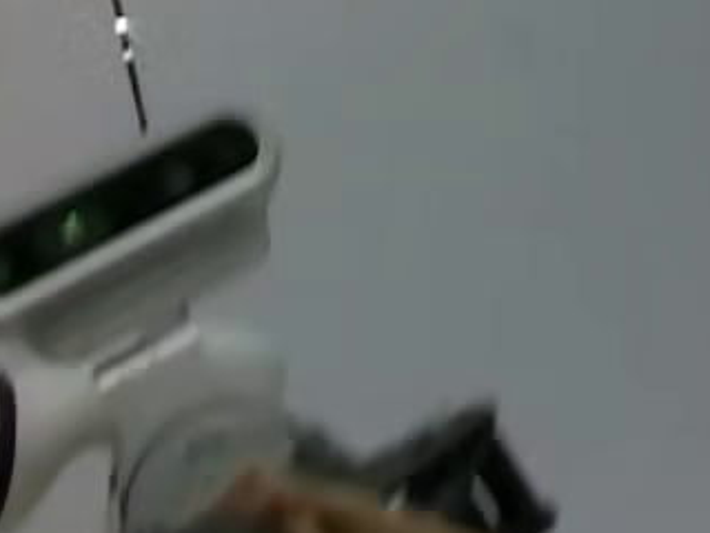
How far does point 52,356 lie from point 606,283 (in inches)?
23.20

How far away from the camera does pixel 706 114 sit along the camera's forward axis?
2.875 feet

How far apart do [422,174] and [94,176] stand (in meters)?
0.543

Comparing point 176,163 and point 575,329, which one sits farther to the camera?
point 575,329

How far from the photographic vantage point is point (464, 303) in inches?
33.65

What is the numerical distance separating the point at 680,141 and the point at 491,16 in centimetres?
15.2

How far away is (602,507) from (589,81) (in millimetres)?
278

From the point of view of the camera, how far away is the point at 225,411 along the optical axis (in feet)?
1.088

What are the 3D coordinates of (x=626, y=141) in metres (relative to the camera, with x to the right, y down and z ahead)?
(0.178, -0.082, 0.869)

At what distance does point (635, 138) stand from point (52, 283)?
618 mm

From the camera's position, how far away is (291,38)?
0.833 metres

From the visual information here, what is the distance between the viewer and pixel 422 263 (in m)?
0.850

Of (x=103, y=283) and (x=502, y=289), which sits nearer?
(x=103, y=283)

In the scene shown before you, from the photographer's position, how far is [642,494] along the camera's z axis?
87.7cm

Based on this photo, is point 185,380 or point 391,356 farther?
point 391,356

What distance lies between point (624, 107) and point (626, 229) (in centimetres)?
8.1

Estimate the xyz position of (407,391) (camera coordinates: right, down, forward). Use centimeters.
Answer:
(3.3, 7.9, 85.1)

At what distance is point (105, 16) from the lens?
2.677 ft

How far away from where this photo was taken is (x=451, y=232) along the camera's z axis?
2.795ft

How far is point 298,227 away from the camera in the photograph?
2.745 feet

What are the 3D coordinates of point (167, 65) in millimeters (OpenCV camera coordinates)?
(-112, -121, 822)
